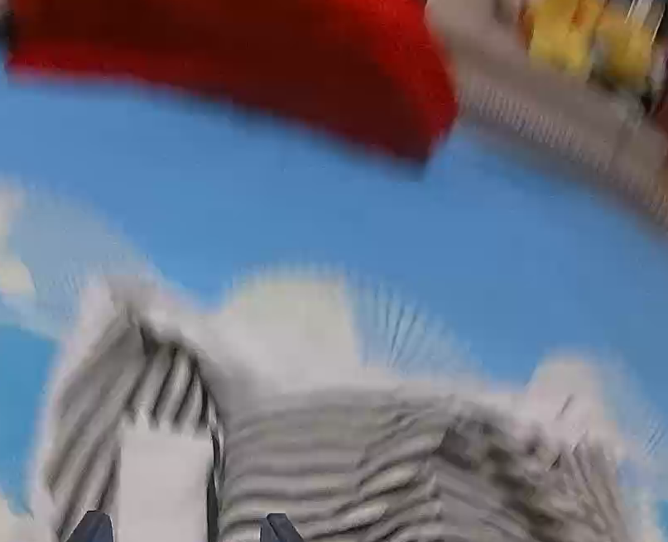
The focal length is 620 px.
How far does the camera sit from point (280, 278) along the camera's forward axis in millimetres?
525

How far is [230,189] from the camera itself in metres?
0.602

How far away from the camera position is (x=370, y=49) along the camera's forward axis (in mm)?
687

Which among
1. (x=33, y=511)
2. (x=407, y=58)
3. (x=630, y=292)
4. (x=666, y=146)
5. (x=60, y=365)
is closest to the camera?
(x=33, y=511)

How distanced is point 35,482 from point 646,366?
0.716 m

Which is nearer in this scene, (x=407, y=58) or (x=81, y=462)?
(x=81, y=462)

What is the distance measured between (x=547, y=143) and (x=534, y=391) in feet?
2.720

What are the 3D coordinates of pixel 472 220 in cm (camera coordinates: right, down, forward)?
(18.3, -7.0, 78.6)

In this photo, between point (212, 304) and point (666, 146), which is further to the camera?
point (666, 146)

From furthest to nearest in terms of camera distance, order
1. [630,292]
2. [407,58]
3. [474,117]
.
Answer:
1. [474,117]
2. [630,292]
3. [407,58]

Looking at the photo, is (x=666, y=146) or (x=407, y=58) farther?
(x=666, y=146)

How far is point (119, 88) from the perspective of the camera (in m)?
0.685

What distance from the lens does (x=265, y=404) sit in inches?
14.24

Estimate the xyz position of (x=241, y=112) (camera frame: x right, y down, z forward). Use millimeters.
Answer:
(-109, -202, 748)

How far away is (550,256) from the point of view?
2.666 ft

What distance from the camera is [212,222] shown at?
0.546m

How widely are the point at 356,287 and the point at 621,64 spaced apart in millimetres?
1147

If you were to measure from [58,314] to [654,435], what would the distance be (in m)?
0.619

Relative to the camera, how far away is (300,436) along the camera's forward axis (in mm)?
348

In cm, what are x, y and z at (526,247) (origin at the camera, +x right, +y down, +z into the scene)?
(26.3, -4.0, 79.8)

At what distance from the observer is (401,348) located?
1.705 ft

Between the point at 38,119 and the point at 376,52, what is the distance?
385 millimetres

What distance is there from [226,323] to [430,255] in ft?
0.958
